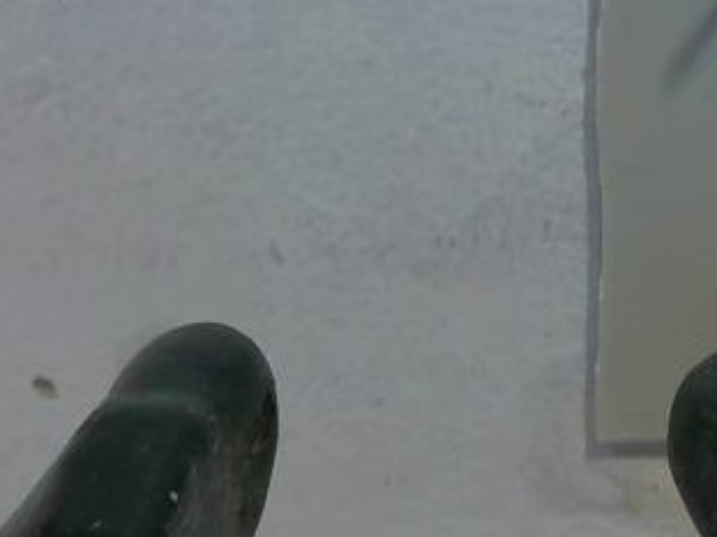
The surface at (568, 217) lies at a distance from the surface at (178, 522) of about 9.2 inches.
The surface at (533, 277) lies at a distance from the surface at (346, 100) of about 3.1 inches.
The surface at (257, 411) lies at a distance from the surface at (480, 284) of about 8.2 inches.
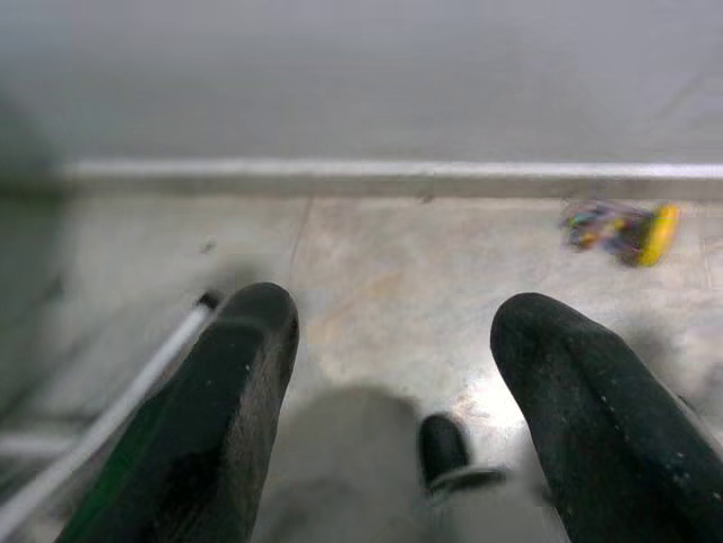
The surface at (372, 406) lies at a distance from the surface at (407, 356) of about 3.3 inches.
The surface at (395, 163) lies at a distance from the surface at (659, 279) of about 15.9 inches.
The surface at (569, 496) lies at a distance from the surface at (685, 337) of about 27.2 inches.
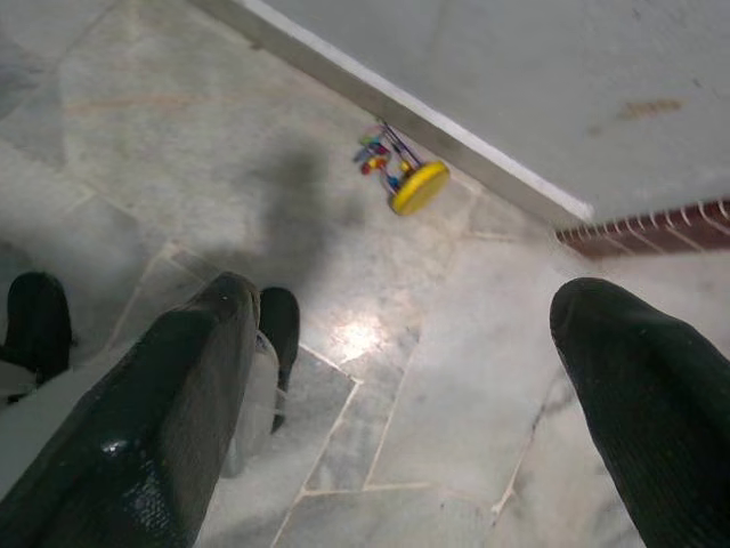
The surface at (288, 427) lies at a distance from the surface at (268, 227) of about 10.8 inches.
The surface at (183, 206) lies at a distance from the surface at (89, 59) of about 9.2 inches.
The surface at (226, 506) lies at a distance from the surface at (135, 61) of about 24.2 inches.
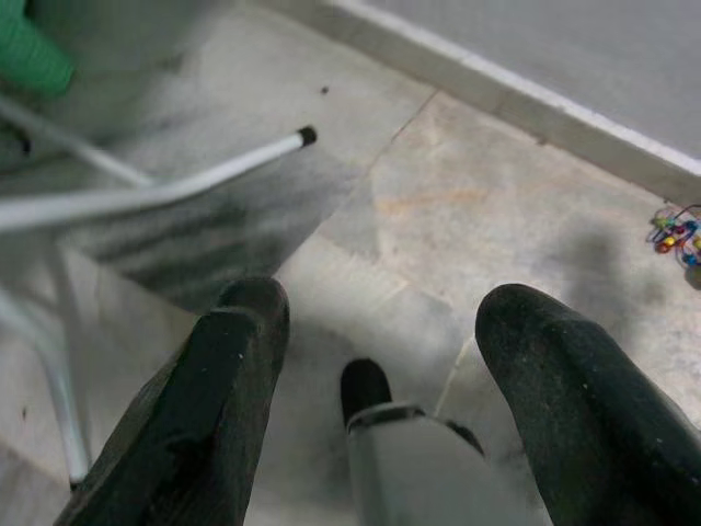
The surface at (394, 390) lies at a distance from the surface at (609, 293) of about 13.3 inches.
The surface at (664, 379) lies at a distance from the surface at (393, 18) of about 24.6 inches.
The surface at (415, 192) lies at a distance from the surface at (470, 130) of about 5.1 inches.
